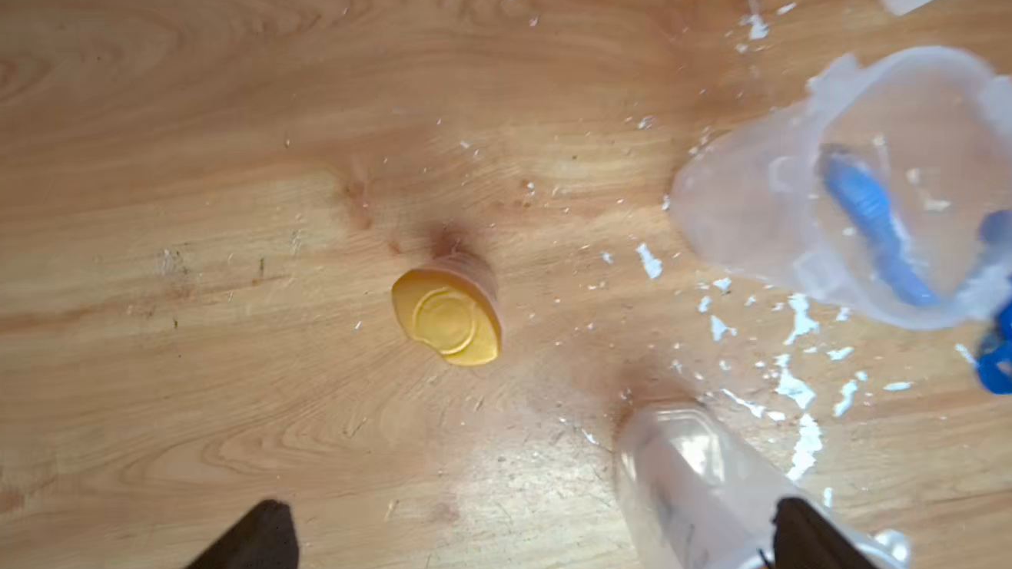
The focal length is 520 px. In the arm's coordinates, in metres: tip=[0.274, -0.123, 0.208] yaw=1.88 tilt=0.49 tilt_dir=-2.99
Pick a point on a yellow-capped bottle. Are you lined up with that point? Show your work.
Yellow-capped bottle: at (442, 296)
Going straight down, the gripper lands at: (502, 332)
Offset right in the image ≈ -0.022 m
Offset up in the image ≈ 0.032 m
Image right, in the arm's axes = (cos(yaw), sin(yaw)) = (cos(1.88), sin(1.88)) = (-0.304, 0.953)
Image up, in the arm's axes = (-sin(yaw), cos(yaw)) = (-0.953, -0.304)
Move = offset right * image right + offset up * image up = -0.022 * (-0.304, 0.953) + 0.032 * (-0.953, -0.304) = (-0.024, -0.031) m
New position = tip + move = (0.274, -0.123) + (-0.024, -0.031) = (0.250, -0.154) m
Distance to move = sqrt((-0.024)^2 + (-0.031)^2) = 0.039 m
Lined up (within 0.02 m)? 0.039 >= 0.02, so no
